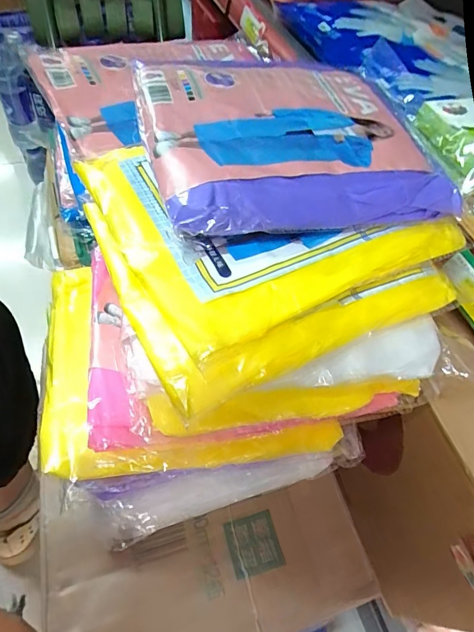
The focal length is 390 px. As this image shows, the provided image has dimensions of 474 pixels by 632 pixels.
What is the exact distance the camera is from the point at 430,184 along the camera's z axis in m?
0.283

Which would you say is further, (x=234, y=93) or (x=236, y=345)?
(x=234, y=93)

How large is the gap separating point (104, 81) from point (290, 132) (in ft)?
0.611

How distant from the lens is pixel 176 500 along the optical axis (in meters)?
0.305

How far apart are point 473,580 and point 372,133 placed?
14.80 inches

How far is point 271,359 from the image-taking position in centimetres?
21.9

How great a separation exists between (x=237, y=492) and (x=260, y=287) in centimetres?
18.4

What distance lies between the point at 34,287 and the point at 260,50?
1550 mm

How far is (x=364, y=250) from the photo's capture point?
0.261 m

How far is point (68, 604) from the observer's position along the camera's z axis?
0.286 metres

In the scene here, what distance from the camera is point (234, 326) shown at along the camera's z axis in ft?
0.706

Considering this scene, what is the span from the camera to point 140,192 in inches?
10.33

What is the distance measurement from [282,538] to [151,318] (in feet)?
0.728

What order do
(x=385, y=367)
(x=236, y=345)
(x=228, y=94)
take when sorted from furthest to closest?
(x=228, y=94) → (x=385, y=367) → (x=236, y=345)

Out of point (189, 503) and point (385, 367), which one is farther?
point (189, 503)

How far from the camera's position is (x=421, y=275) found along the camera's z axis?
28.1 centimetres

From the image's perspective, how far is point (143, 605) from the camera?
11.38 inches

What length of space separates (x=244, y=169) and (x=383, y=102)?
0.173 metres

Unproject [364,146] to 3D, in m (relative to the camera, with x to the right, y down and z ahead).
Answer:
(0.096, -0.128, 0.290)

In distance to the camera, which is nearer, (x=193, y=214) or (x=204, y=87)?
(x=193, y=214)

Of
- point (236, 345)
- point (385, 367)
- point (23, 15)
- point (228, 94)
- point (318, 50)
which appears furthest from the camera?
point (23, 15)

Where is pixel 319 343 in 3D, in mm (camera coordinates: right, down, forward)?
(49, 16, 234)

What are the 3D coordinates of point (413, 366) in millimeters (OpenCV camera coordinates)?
(120, 34, 265)
